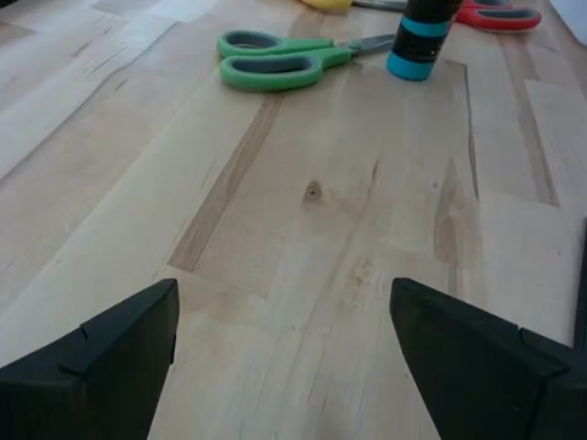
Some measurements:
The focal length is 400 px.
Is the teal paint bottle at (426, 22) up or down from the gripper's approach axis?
up

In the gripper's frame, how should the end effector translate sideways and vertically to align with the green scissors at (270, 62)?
right 0.2 cm / up 6.7 cm

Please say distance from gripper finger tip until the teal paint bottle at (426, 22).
24.1 cm

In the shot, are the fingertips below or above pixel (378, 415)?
above

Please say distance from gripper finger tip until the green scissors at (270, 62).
20.5 cm

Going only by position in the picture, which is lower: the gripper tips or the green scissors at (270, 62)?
the gripper tips

